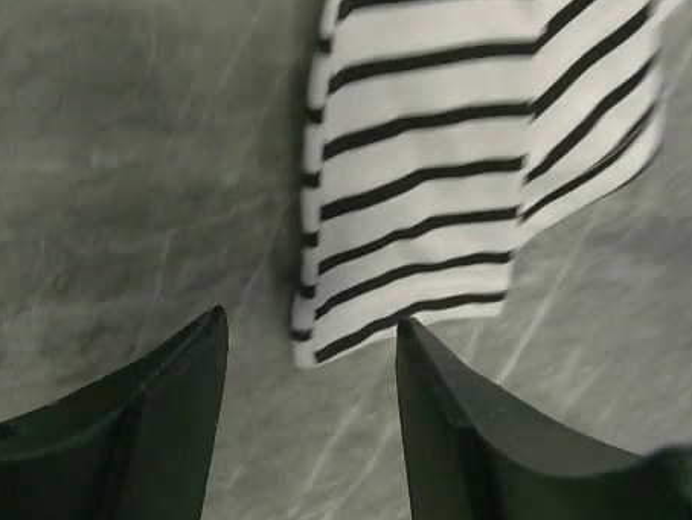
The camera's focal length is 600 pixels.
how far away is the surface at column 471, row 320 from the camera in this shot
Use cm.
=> 25.6 cm
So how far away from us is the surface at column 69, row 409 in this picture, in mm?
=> 85 mm
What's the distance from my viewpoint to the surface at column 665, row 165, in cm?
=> 30.2 cm
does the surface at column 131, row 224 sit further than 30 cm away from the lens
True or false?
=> false
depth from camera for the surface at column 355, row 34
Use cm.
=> 15.7 cm
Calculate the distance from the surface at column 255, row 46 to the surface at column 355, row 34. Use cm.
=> 2.7 cm
